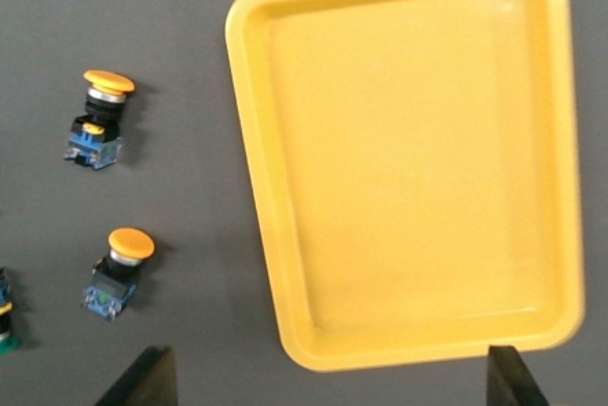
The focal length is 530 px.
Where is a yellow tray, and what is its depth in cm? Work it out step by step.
Position in the image: (405, 98)
Opposite edges: (254, 185), (575, 141)
Apparent size = sqrt((575 - 254)^2 + (185 - 141)^2) = 324 px
Physical size: about 26.6 cm
Depth = focal length * physical size / apparent size = 530 * 26.6 / 324 = 43.5 cm
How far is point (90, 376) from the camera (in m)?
0.528
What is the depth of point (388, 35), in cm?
44.2
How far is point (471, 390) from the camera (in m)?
0.513
